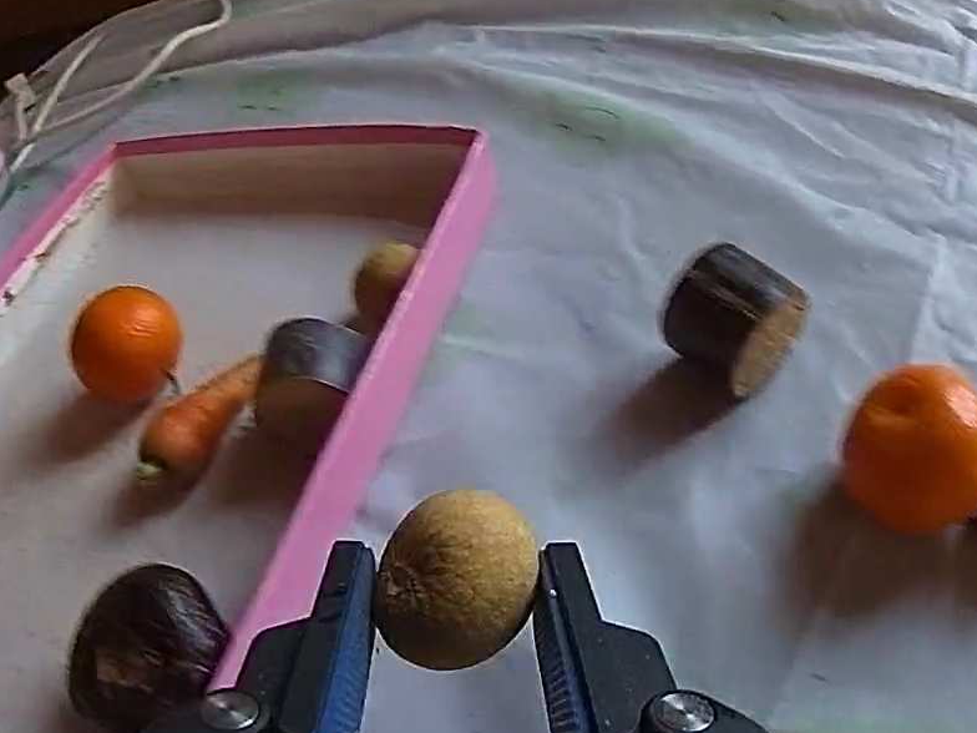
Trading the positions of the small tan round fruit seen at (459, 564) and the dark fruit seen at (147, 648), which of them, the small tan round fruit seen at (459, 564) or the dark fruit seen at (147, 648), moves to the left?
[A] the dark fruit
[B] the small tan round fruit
[B] the small tan round fruit
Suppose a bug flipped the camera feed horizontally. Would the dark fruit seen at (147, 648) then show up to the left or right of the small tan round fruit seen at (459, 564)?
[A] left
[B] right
[B] right
